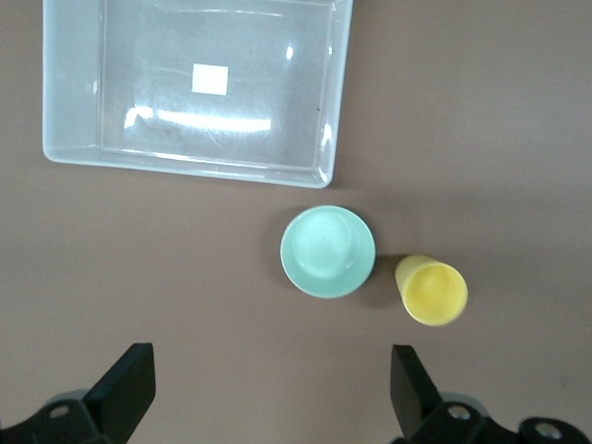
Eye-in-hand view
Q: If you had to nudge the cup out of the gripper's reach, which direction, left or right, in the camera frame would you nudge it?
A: right
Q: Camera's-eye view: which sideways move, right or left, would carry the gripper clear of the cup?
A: left
